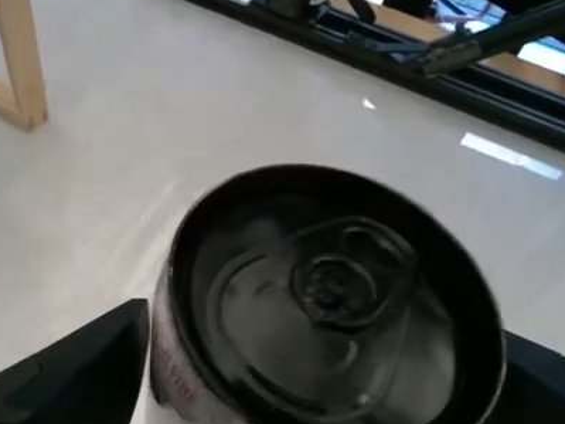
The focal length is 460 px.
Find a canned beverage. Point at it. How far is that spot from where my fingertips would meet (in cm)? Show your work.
Where the fingertips would meet: at (276, 317), depth ≈ 11.0 cm
Canned beverage: at (329, 355), depth ≈ 7.4 cm
Forward = object depth − fingertip depth = 7.4 − 11.0 = -3.6 cm
Right of the fingertips ≈ 0.5 cm
Down from the fingertips ≈ 0.0 cm
Distance = √(forward² + right² + down²) = √((-3.6)² + 0.5² + 0.0²) = 3.6 cm
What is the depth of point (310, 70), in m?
0.42
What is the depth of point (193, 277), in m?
0.08
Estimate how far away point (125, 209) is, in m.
0.28
